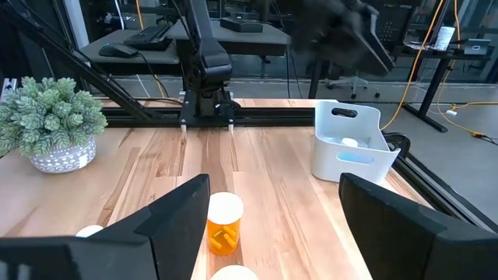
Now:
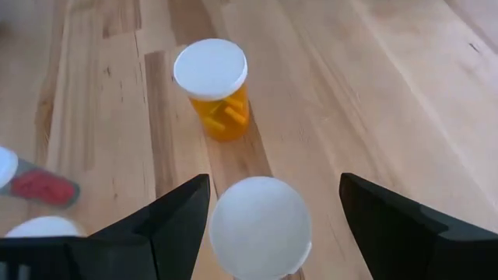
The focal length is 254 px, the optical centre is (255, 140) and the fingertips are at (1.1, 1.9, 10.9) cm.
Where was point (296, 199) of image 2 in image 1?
out of view
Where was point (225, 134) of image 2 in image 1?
[220, 251]
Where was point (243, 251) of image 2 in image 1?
out of view
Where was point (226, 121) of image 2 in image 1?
[223, 242]
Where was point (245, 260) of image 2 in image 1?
out of view
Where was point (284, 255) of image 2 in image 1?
out of view
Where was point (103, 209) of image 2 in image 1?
out of view
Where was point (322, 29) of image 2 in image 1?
[293, 197]
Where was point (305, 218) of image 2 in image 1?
out of view
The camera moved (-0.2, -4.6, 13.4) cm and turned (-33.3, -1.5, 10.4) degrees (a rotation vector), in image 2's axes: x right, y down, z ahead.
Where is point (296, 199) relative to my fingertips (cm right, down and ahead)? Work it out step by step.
Match in image 1: out of view, so can't triangulate
Estimated depth: about 11.3 cm
Right of the camera = (x - centre x) * depth / focal length = (296 - 255) * 11.3 / 254 = 1.8 cm
Down from the camera = (y - centre y) * depth / focal length = (199 - 140) * 11.3 / 254 = 2.6 cm
Offset = (right, down, depth) - fingertips = (1.8, 2.6, 11.3) - (1.1, 1.9, 10.9) = (0.7, 0.7, 0.4) cm
Between the fingers? yes
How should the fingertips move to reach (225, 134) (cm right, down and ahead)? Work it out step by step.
Match in image 1: (220, 251)
Lens distortion: small
With the camera's turn undone = (220, 251) rotated by (33.3, 1.5, -10.4) degrees = (235, 101)
Shift in y = 101 - 134 = -33 px
Pixels from centre = 101 - 140 = -39 px
Depth = (focal length * move down - pixels from centre * move ahead) / shift = (254 * (-4.6) - (-39) * 13.4) / (-33) = (-1168.4 - (-522.6)) / (-33) = -645.8 / (-33) = 19.6 cm
Right of the camera = (x - centre x) * depth / focal length = (225 - 255) * 19.6 / 254 = -2.3 cm
Down from the camera = (y - centre y) * depth / focal length = (134 - 140) * 19.6 / 254 = -0.5 cm
Offset = (right, down, depth) - fingertips = (-2.3, -0.5, 19.6) - (1.1, 1.9, 10.9) = (-3.4, -2.4, 8.7) cm
Between the fingers? no
